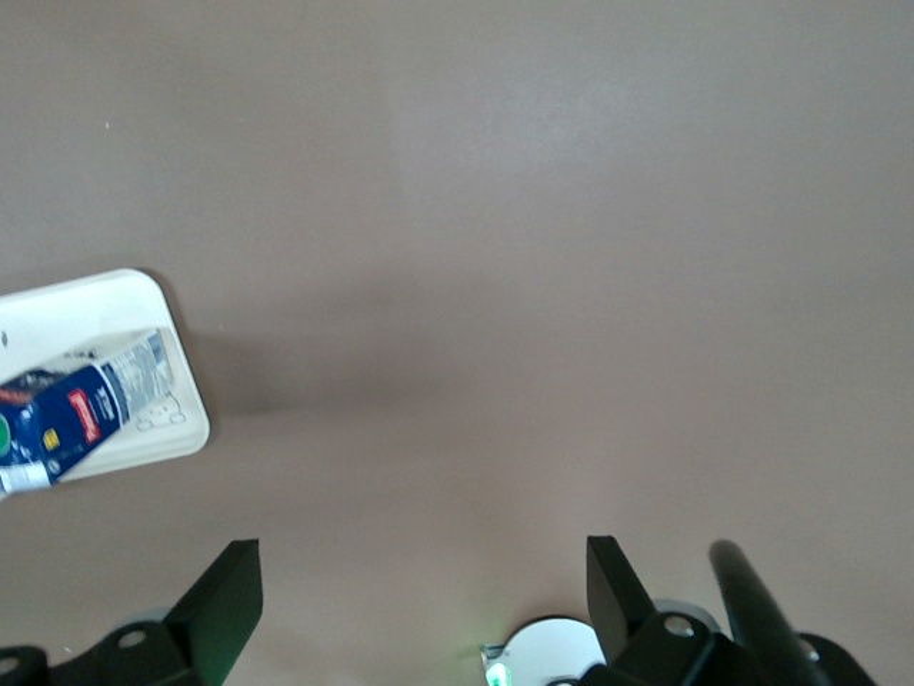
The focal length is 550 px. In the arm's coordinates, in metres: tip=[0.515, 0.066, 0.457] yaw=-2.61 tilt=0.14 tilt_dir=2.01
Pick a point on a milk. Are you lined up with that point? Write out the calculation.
Milk: at (72, 416)
Where the gripper would land: (451, 292)
Error right in the image ≈ -0.322 m
Error up in the image ≈ -0.076 m
Image right, in the arm's axes = (cos(yaw), sin(yaw)) = (cos(-2.61), sin(-2.61)) = (-0.862, -0.507)
Image up, in the arm's axes = (-sin(yaw), cos(yaw)) = (0.507, -0.862)
Move = error right * image right + error up * image up = -0.322 * (-0.862, -0.507) + (-0.076) * (0.507, -0.862) = (0.239, 0.229) m
Target = tip + move = (0.515, 0.066) + (0.239, 0.229) = (0.754, 0.295) m
Distance to move = sqrt(0.239^2 + 0.229^2) = 0.331 m
Lined up (within 0.02 m)? 0.331 >= 0.02, so no
